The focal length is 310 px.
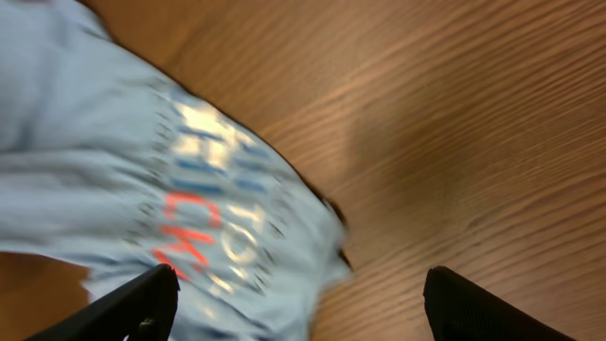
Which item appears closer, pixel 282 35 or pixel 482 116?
pixel 482 116

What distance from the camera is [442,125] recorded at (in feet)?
0.852

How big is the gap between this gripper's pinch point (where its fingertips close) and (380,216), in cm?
21.1

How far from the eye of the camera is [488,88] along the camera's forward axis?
24.5 cm

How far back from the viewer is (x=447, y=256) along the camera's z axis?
0.283 m

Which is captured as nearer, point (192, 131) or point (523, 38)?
point (523, 38)

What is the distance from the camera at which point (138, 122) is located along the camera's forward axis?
0.337 metres

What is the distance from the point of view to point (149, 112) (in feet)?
1.084

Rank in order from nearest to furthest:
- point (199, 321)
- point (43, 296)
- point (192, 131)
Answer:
point (192, 131) → point (199, 321) → point (43, 296)

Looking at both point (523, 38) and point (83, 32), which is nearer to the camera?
point (523, 38)

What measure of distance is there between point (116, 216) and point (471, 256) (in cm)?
39.3

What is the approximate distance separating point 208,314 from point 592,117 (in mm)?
421

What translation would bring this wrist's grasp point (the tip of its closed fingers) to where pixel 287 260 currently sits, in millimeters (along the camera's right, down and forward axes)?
(-13, 62, 231)

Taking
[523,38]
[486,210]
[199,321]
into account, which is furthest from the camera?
[199,321]

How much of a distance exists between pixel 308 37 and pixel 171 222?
25.1cm

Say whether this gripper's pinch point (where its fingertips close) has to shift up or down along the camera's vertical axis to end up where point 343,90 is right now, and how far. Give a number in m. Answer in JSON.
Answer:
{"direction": "up", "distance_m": 0.105}

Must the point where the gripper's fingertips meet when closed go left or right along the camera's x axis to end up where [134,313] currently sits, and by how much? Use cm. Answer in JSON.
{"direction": "left", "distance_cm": 3.9}

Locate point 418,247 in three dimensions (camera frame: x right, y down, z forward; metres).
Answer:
(0.111, 0.074, 0.288)

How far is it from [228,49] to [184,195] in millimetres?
164

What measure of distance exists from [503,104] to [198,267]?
1.139 feet

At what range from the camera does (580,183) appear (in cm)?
24.3

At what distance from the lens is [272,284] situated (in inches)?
13.28

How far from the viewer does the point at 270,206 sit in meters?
0.317

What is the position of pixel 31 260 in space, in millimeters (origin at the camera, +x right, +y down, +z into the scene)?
(-382, 129, 433)

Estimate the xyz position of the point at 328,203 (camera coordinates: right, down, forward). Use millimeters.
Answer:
(27, 33, 301)

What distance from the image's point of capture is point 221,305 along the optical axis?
0.363 meters

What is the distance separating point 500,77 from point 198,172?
29.3cm
